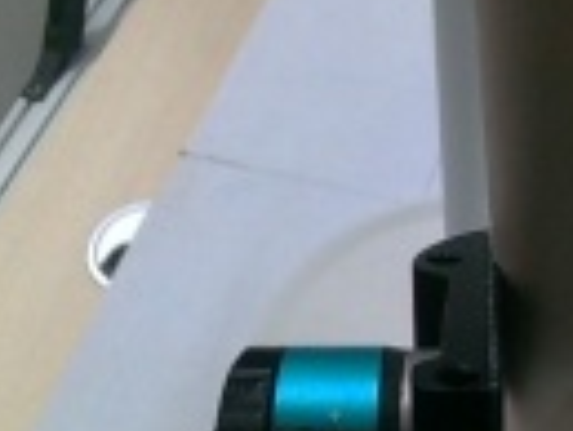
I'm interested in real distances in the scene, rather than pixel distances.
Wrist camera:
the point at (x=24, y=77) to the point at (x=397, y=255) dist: 44.5 inches.
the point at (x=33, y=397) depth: 18.6 inches.
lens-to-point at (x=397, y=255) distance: 17.7 inches.
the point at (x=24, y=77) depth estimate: 58.3 inches.
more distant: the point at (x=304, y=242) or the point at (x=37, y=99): The point at (x=37, y=99).
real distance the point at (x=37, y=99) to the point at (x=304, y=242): 41.0 inches.
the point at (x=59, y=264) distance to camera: 20.3 inches.
